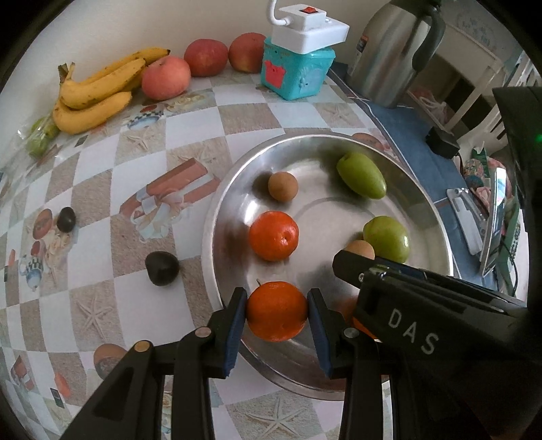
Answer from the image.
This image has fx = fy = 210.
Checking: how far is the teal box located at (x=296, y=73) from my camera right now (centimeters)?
approximately 20.1 cm
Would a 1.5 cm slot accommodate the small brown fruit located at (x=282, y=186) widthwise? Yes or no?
no
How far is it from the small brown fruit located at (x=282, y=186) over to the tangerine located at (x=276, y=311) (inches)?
approximately 4.1 in
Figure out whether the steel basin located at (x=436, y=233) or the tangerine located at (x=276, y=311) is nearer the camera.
the tangerine
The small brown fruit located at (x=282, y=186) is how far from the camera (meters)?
approximately 0.170 m
